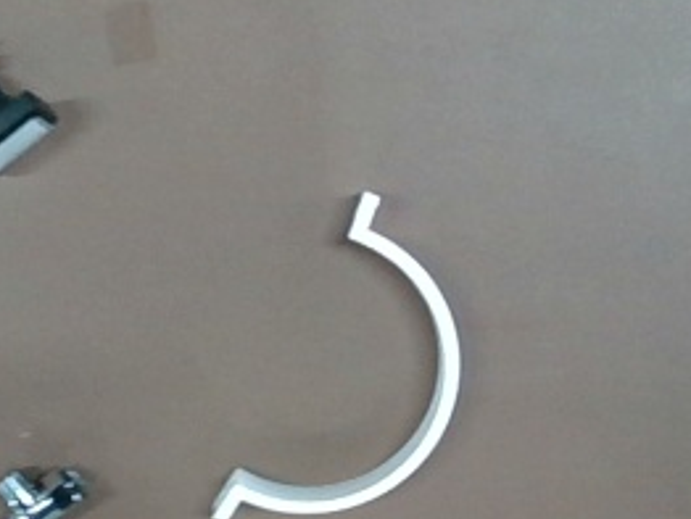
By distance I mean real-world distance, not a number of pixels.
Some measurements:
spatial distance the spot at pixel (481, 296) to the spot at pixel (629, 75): 14 centimeters
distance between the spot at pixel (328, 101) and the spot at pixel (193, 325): 14 centimeters
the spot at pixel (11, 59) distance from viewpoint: 53 centimeters
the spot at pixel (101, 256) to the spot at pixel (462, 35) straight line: 22 centimeters
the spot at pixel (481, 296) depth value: 57 centimeters
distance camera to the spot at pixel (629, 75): 56 centimeters
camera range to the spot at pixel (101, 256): 55 centimeters
